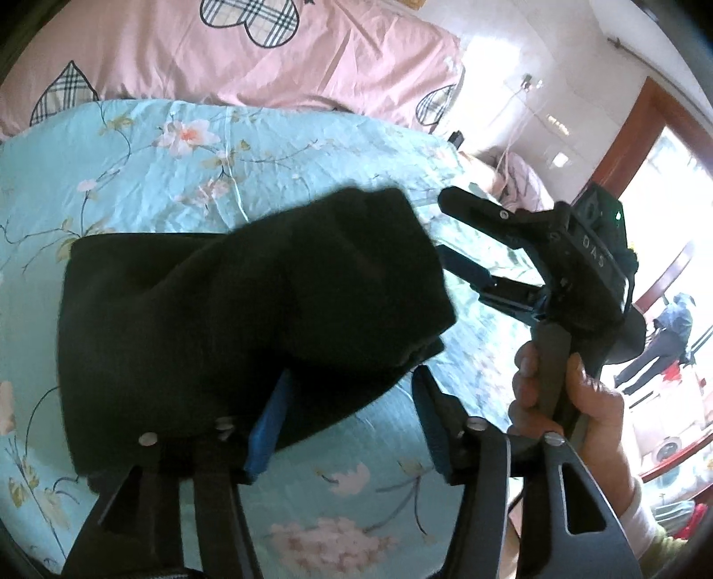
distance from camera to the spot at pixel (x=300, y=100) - 46 cm.
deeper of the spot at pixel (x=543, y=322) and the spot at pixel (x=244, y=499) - The spot at pixel (x=543, y=322).
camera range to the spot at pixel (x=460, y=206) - 15 cm.
